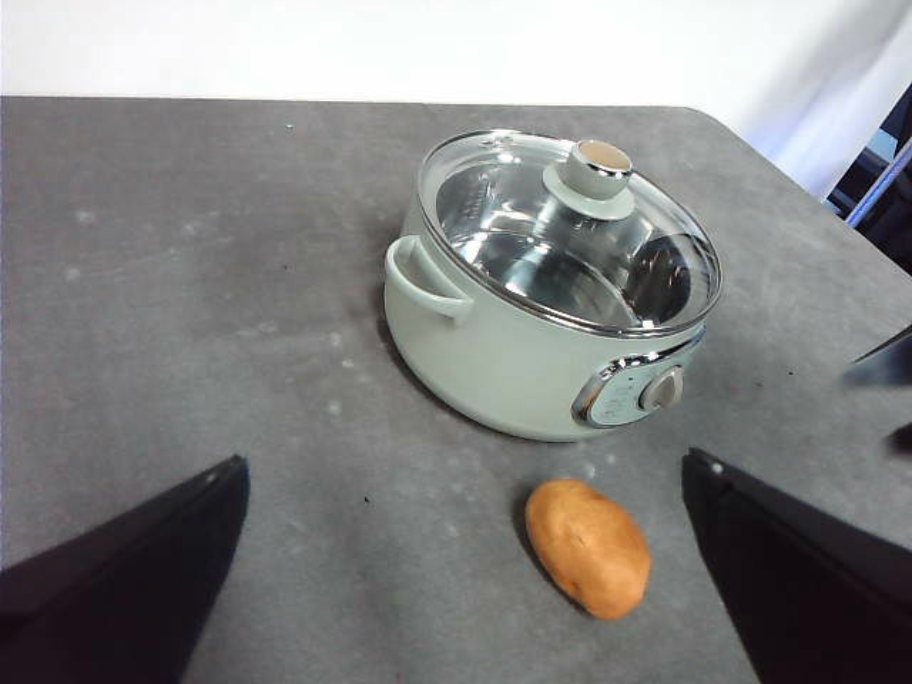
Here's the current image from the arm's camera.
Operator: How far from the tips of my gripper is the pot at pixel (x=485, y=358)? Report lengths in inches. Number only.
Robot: 12.1
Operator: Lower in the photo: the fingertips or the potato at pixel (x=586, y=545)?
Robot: The potato at pixel (x=586, y=545).
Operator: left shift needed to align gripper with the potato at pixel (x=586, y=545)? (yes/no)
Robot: No.
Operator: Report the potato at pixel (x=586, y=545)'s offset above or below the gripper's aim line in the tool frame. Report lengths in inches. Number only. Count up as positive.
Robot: -7.2
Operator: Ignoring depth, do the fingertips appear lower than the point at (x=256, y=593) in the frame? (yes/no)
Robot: No.
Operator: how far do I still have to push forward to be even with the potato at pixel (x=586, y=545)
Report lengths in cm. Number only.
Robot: 21.3
